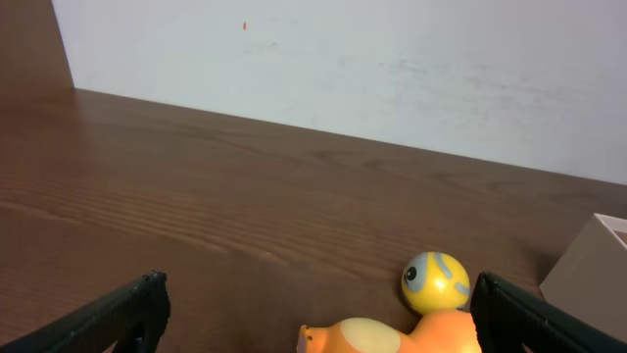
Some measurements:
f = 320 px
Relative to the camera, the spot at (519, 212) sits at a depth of 0.471 m.
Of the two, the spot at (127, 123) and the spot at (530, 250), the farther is the spot at (127, 123).
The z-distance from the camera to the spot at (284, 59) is 0.563 m.
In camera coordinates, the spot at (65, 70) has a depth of 0.618 m.
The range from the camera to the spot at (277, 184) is 0.448 m.
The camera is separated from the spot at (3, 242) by 0.303 m.
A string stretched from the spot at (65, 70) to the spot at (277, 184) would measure 0.521 m.
